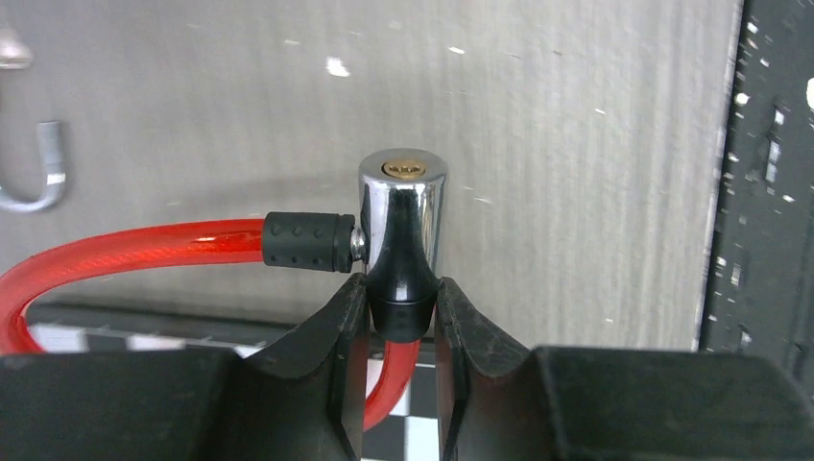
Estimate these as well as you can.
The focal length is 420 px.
Teleop here, how wide is the chrome cylinder so I can set the jaws in millimetres? Reply in plain English. Answer: The breadth of the chrome cylinder is about 19 millimeters.
Checking: how far is the chrome cylinder from my camera right now in millimetres? Reply in plain English. Answer: The z-distance from the camera to the chrome cylinder is 102 millimeters.
